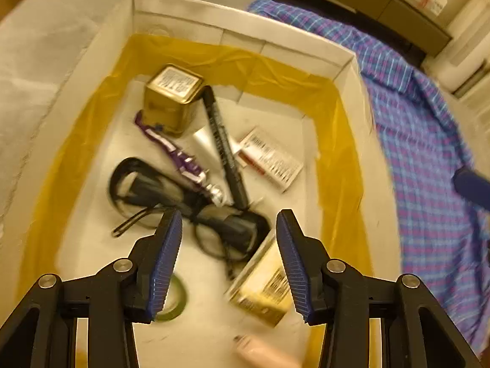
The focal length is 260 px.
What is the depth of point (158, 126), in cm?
26.0
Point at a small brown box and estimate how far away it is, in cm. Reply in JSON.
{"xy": [172, 93], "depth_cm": 23.3}
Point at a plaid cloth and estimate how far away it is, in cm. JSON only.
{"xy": [421, 110], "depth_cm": 43.1}
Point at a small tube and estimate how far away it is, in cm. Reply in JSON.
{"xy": [275, 363], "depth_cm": 15.4}
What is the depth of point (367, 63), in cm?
43.9
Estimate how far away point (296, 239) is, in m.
0.089
